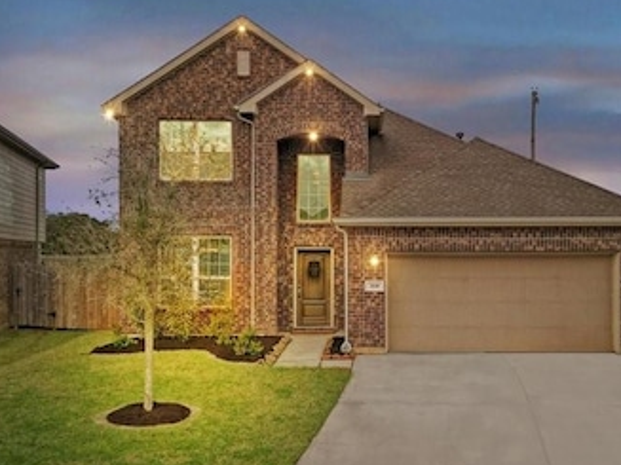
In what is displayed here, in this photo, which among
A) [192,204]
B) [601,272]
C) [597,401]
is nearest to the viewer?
[597,401]

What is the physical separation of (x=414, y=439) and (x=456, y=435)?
592mm

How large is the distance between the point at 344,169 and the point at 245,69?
12.2 feet

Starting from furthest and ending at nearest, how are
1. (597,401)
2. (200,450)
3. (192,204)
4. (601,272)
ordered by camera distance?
1. (192,204)
2. (601,272)
3. (597,401)
4. (200,450)

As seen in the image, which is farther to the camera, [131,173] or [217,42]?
[217,42]

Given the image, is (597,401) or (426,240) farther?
(426,240)

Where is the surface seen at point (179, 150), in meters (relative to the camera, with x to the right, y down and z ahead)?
(-3.32, -2.09, 18.22)

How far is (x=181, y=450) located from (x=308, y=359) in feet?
19.0

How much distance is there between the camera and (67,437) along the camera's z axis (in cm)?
955

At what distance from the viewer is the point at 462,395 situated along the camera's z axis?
11.1 meters

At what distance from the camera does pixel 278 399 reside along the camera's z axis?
1116cm

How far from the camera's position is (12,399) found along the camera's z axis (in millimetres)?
11626

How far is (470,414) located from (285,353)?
5762mm

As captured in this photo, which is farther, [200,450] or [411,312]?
[411,312]

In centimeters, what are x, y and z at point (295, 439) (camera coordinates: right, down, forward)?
(-19, 275, 908)

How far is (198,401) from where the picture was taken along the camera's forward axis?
11.2 m

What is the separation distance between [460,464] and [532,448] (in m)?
1.12

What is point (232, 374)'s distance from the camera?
12.9m

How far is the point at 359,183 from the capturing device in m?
17.2

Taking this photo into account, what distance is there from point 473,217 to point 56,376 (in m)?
8.90

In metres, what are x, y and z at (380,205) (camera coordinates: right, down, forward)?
(1.62, -0.60, 15.54)

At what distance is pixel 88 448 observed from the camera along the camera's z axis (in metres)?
9.02

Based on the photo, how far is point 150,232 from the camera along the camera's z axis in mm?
10473
